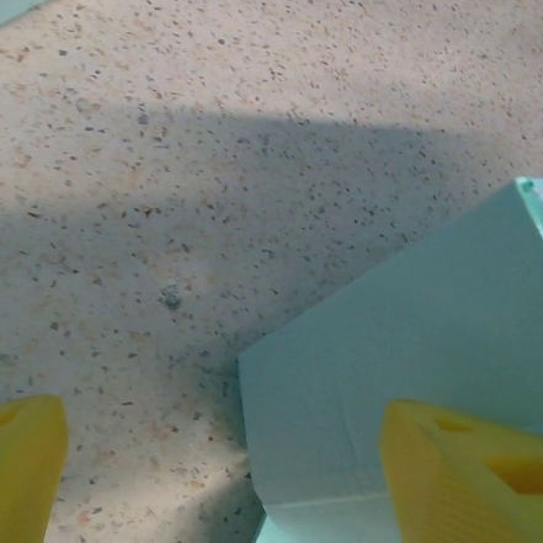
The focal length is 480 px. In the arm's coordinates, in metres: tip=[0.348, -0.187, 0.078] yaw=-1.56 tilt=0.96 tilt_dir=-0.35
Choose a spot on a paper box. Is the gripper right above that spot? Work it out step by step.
Paper box: at (483, 321)
Going straight down, the gripper lands at: (129, 431)
Offset right in the picture ≈ 0.037 m
Offset up in the picture ≈ 0.017 m
Picture right, in the arm's axes = (cos(yaw), sin(yaw)) = (cos(-1.56), sin(-1.56)) = (0.011, -1.000)
Picture up, in the arm's axes = (-sin(yaw), cos(yaw)) = (1.000, 0.011)
Move = offset right × picture right + offset up × picture up = 0.037 × (0.011, -1.000) + 0.017 × (1.000, 0.011) = (0.017, -0.037) m
Target = tip + move = (0.348, -0.187) + (0.017, -0.037) = (0.365, -0.224) m
Length of the move = √(0.017² + (-0.037)²) = 0.041 m
Lined up (within 0.02 m)? 0.041 ≥ 0.02, so no
